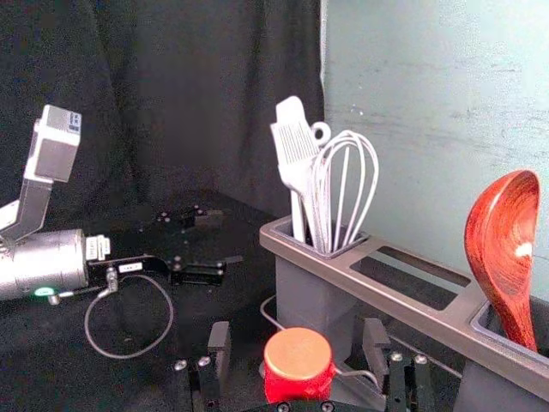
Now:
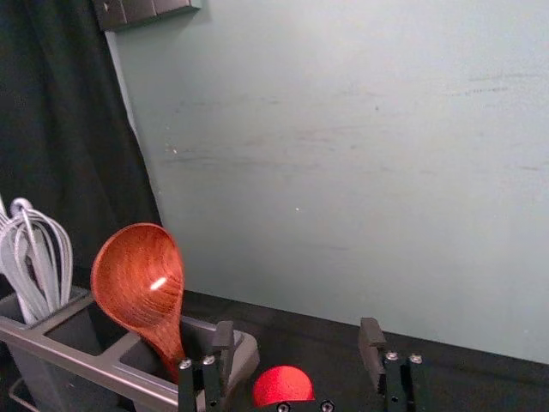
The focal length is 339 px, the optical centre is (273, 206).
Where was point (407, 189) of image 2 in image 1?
out of view
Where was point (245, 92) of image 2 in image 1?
[472, 55]
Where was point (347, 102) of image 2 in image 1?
out of view
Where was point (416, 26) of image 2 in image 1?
out of view
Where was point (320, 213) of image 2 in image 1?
hidden
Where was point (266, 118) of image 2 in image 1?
[491, 88]
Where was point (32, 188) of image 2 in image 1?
[226, 126]
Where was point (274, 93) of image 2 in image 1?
[514, 60]
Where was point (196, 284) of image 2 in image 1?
hidden
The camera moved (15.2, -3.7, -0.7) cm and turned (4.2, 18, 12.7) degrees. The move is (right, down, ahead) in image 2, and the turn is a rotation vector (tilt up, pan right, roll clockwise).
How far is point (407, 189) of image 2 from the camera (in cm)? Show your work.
Same point in image 1: out of view, so can't triangulate
Depth by eye ≈ 65.0 cm
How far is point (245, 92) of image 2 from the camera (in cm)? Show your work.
Same point in image 1: (472, 55)
Lens distortion: small
Corrected for the turn = (472, 55) rotated by (-4.2, -18, -12.7) degrees = (316, 74)
Disparity in x = 316 - 245 = 71 px
Pixels from centre = 316 - 273 = 43 px
Depth = (focal length * move right - pixels from centre * move ahead) / disparity = (339 * 15.2 - 43 * (-0.7)) / 71 = (5152.8 - (-30.1)) / 71 = 5182.9 / 71 = 73.0 cm
